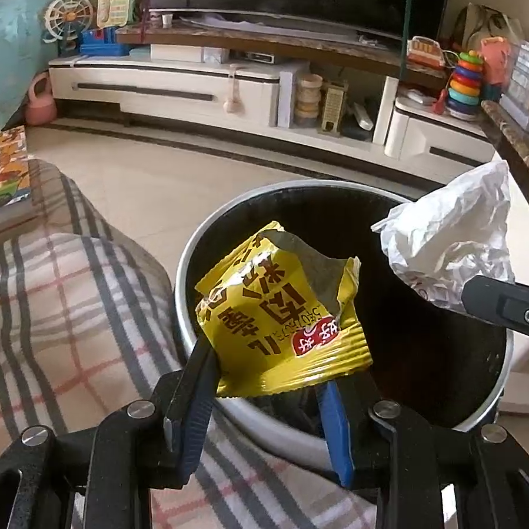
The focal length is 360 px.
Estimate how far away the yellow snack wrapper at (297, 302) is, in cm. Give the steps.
True size: about 4.7 cm
Endpoints: (200, 324), (357, 289)
Size in pixels = sqrt((357 - 200)^2 + (324 - 289)^2) = 161 px
Depth = focal length * true size / size in pixels = 360 * 4.7 / 161 = 10.5 cm
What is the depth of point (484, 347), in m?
0.187
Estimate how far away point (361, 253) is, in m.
0.282
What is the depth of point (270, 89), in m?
1.180
